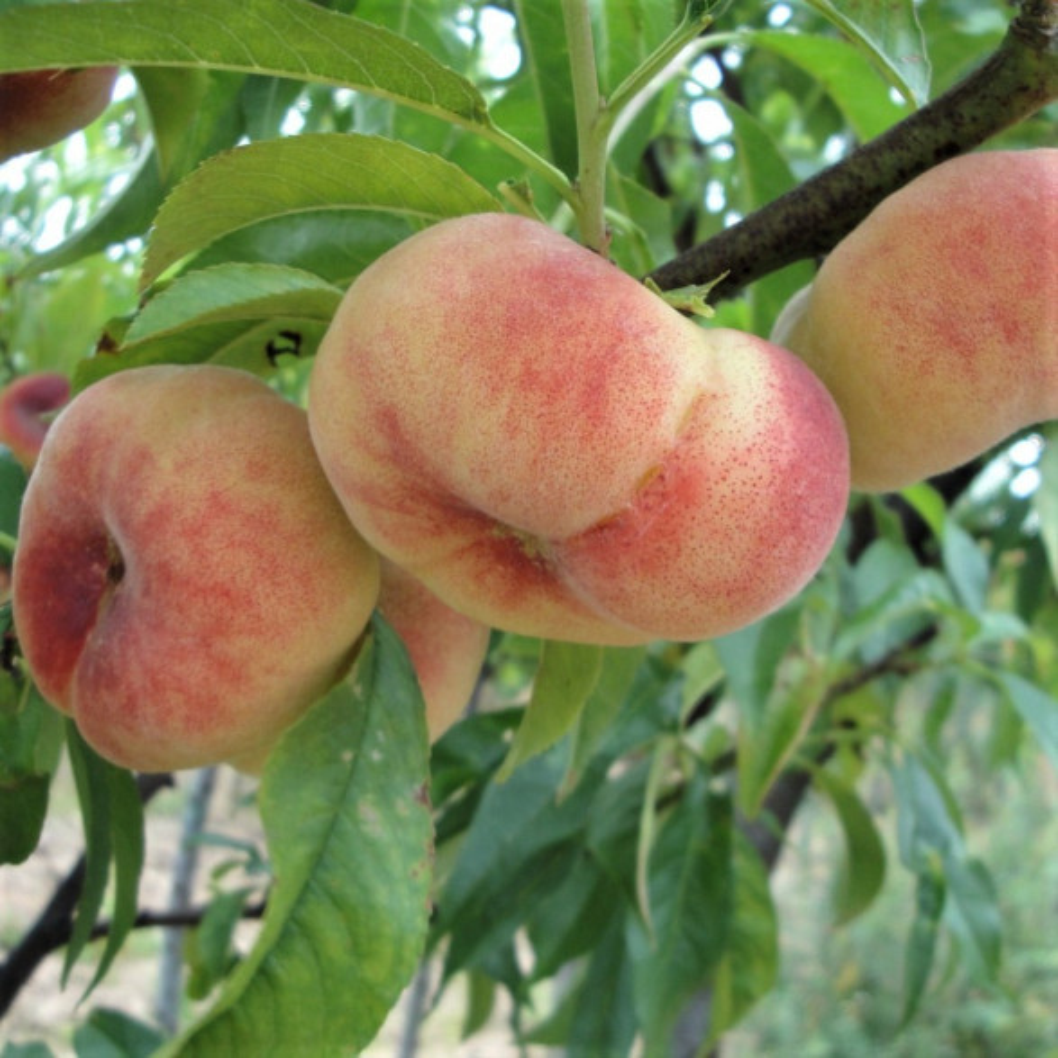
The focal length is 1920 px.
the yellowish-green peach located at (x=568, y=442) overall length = 0.07 m.
